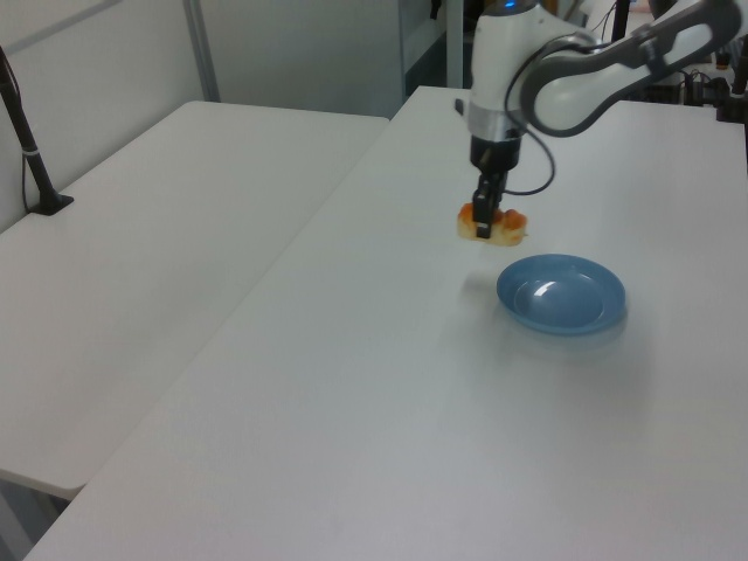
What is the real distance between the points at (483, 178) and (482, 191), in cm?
2.0
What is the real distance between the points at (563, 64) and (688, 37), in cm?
13.8
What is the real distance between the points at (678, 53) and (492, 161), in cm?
29.8
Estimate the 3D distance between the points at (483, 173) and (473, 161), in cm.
2.3
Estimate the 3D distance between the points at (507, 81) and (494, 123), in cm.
6.3
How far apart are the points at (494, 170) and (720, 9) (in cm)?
35.8
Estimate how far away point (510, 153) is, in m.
1.04
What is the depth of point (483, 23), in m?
0.93
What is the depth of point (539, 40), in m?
0.93
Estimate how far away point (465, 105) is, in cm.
103.8
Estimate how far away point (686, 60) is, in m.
0.82
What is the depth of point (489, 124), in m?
1.00
